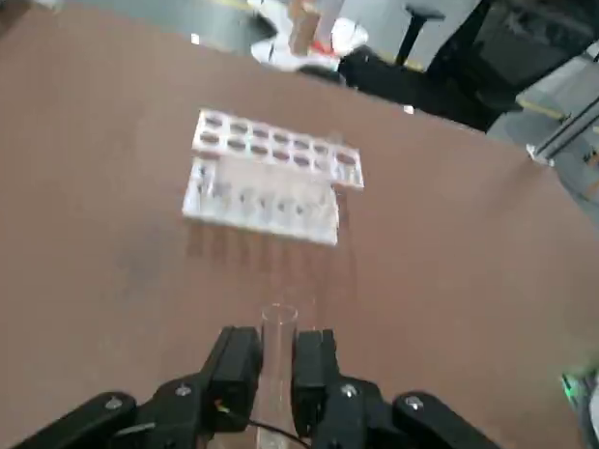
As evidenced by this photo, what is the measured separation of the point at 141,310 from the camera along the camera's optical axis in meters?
0.40

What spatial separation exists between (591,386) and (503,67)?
137.4cm

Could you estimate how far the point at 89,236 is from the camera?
0.43 meters

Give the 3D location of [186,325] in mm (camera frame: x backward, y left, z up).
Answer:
(-408, 123, -111)

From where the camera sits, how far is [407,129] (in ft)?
2.62

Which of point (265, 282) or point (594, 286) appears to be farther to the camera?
point (594, 286)

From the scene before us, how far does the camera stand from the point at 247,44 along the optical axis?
7.356 ft

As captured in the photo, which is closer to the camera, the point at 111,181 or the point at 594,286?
the point at 111,181

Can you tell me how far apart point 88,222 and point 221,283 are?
0.17 metres

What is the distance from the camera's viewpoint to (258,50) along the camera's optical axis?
6.612ft

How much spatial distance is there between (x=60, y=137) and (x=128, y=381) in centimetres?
34.1

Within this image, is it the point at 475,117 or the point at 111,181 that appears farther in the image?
the point at 475,117

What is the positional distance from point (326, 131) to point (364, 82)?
95.2 cm

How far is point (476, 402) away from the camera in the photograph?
468 mm

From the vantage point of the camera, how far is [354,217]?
59.0 cm

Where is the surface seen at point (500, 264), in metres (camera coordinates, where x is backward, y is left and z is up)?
(-0.643, -0.350, -0.069)

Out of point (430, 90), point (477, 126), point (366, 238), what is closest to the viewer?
point (366, 238)

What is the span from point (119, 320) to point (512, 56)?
1.70m

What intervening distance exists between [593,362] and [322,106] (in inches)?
25.07

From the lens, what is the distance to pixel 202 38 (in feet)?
7.02

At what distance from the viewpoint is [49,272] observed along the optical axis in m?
0.39

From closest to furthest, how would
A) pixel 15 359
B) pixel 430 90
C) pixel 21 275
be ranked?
1. pixel 15 359
2. pixel 21 275
3. pixel 430 90

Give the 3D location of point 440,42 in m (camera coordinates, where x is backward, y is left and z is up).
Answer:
(-3.373, -1.273, 1.646)
